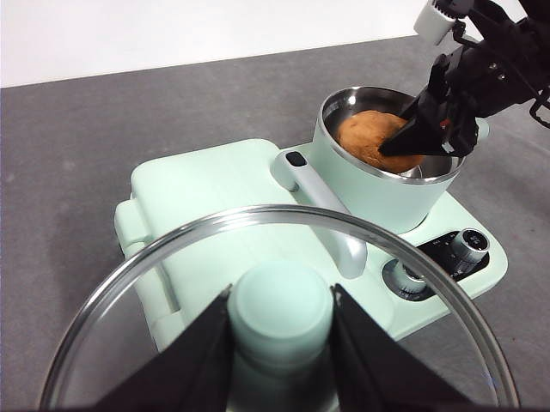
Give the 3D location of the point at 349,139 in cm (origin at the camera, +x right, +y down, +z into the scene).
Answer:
(7.2, -7.2, 41.6)

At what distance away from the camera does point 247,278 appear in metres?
0.11

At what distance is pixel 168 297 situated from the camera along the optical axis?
31.8cm

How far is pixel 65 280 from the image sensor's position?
1.278 feet

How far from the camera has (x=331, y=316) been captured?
108 mm

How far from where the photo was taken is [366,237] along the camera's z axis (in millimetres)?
182

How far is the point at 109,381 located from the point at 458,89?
37.5 cm

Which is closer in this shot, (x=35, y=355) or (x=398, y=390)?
(x=398, y=390)

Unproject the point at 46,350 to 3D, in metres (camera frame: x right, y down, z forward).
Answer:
(-0.205, 0.126, 0.343)

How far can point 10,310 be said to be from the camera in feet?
1.19

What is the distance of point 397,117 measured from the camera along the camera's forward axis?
442 mm

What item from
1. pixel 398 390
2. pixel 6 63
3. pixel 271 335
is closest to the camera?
pixel 398 390

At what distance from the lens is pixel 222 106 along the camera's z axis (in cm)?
62.6

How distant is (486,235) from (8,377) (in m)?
0.49

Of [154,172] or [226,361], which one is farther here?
[154,172]

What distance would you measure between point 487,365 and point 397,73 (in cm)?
74.9

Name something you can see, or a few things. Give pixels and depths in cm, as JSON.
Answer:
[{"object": "steamer", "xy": [369, 194], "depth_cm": 37.6}, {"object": "potato", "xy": [368, 136], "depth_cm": 41.2}]

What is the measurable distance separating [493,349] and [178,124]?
0.52 meters
